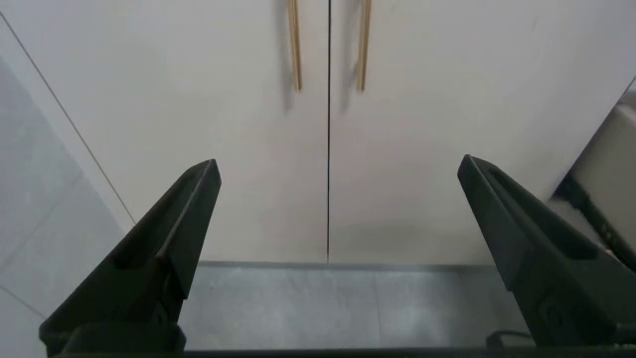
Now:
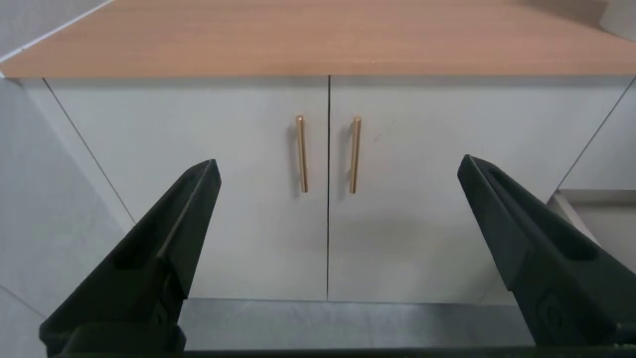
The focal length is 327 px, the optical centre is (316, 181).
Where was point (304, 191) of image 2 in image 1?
[298, 89]
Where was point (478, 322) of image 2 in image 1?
[501, 290]
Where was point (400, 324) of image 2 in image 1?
[412, 293]
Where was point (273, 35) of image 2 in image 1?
out of view
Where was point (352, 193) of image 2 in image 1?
[360, 91]
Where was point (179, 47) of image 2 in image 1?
out of view
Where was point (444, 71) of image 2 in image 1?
out of view
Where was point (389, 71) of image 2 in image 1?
out of view
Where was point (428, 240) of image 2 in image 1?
[452, 171]
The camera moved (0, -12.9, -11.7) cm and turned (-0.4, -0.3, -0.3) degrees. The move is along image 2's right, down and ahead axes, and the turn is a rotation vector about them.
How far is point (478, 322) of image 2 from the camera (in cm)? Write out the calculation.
In image 1: (501, 290)
Lens distortion: small
Corrected for the turn = (501, 290) rotated by (0.4, 0.3, 0.3) degrees = (502, 289)
Shift in y = 289 − 322 = -33 px
Pixels from centre = 289 − 181 = 108 px
Depth = (focal length × move down − pixels from centre × move ahead) ÷ shift = (327 × (-12.9) − 108 × (-11.7)) ÷ (-33) = (-4218.3 − (-1263.6)) ÷ (-33) = -2954.7 ÷ (-33) = 89.5 cm
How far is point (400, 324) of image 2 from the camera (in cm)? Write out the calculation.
In image 1: (412, 293)
Lens distortion: small
Corrected for the turn = (412, 293) rotated by (0.4, 0.3, 0.3) degrees = (413, 291)
Shift in y = 291 − 324 = -33 px
Pixels from centre = 291 − 181 = 110 px
Depth = (focal length × move down − pixels from centre × move ahead) ÷ shift = (327 × (-12.9) − 110 × (-11.7)) ÷ (-33) = (-4218.3 − (-1287)) ÷ (-33) = -2931.3 ÷ (-33) = 88.8 cm
